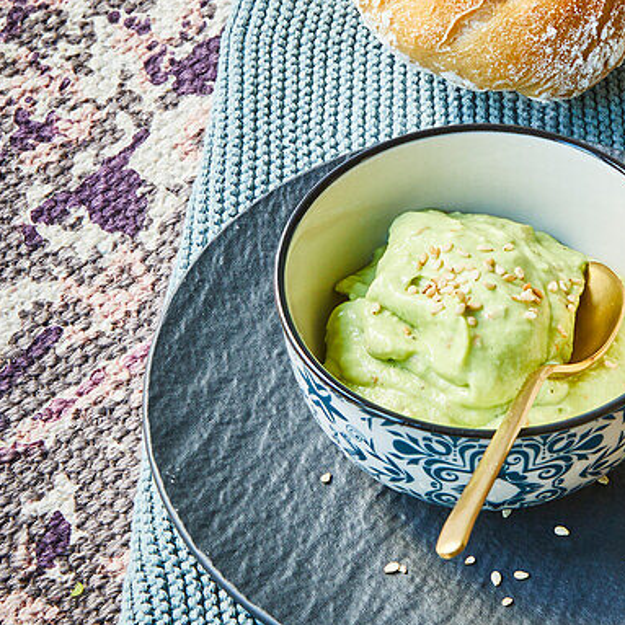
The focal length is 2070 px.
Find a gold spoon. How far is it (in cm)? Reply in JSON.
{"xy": [583, 354], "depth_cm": 61.1}
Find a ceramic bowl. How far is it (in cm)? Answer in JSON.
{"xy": [516, 195], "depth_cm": 64.8}
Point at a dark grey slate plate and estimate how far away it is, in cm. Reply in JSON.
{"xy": [571, 580], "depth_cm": 59.1}
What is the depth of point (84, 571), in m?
0.645
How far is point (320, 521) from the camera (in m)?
0.603
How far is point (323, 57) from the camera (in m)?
0.758
